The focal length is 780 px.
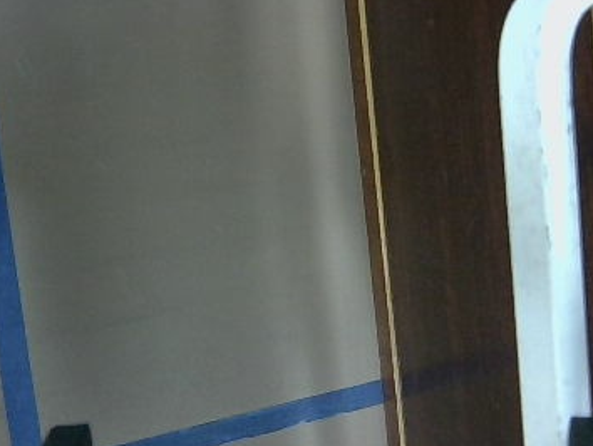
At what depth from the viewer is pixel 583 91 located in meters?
0.173

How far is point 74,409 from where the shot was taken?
0.907 feet

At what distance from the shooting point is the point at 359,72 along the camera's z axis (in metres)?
0.293

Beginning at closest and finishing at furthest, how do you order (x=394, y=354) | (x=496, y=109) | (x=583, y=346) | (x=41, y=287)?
(x=583, y=346)
(x=496, y=109)
(x=41, y=287)
(x=394, y=354)

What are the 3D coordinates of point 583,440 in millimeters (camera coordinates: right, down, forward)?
(50, 38, 143)

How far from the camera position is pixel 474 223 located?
24.1cm

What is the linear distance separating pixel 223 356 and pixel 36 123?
11.0 cm

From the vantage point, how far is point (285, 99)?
291mm

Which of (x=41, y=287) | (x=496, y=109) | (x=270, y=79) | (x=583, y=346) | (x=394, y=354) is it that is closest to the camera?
(x=583, y=346)

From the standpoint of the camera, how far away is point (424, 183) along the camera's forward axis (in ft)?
0.871

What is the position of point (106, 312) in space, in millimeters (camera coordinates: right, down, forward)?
(-67, 32, 276)

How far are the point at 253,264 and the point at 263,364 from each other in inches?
1.54

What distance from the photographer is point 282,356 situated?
0.304 meters

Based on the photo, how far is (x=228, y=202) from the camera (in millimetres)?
288

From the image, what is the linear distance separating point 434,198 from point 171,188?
9.3 centimetres

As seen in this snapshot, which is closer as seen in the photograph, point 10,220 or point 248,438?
point 10,220

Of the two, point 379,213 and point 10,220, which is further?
point 379,213

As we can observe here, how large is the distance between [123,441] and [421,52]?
17.2 cm

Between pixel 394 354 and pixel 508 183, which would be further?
pixel 394 354

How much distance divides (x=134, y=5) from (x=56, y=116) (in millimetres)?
47

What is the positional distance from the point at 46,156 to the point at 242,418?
12.3 centimetres

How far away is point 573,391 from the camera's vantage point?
154mm

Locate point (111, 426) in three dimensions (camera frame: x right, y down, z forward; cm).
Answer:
(-6.6, 7.3, 28.2)
